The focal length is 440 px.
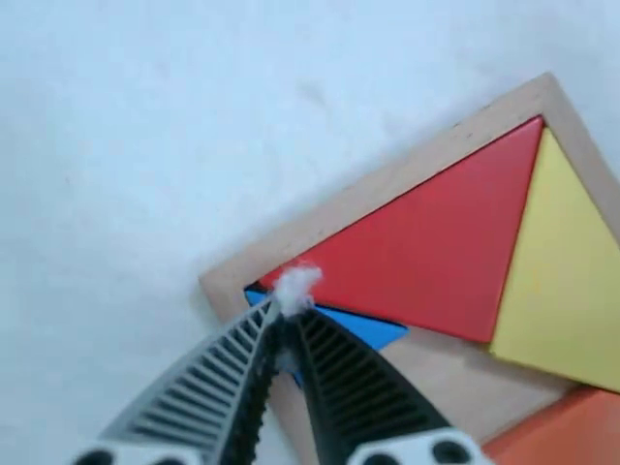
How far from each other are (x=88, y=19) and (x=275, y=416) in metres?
0.137

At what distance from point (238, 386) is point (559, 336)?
95mm

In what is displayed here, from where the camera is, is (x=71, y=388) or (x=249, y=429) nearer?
(x=249, y=429)

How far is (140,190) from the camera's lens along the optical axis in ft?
0.449

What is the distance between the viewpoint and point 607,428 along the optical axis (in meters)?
0.126

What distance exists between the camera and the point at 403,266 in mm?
128

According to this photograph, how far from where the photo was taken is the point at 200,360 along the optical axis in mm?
100

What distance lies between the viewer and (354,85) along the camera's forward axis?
0.456 feet

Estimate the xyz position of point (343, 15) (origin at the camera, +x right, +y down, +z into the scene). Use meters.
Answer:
(0.011, -0.069, 0.140)

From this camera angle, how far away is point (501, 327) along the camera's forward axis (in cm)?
12.8

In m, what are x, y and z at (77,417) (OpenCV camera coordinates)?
(-0.071, 0.056, 0.133)

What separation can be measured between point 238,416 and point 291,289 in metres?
0.043

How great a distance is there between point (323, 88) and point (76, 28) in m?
0.081

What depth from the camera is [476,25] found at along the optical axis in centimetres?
14.0

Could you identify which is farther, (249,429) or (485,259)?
(485,259)

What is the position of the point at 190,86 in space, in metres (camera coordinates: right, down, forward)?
(-0.038, -0.046, 0.139)

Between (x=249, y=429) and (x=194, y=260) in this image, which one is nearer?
(x=249, y=429)

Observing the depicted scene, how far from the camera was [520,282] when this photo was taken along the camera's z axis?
12.9 centimetres

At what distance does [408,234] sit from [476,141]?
0.113ft

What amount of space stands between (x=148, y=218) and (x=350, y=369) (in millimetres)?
78

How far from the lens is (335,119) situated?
0.138 m
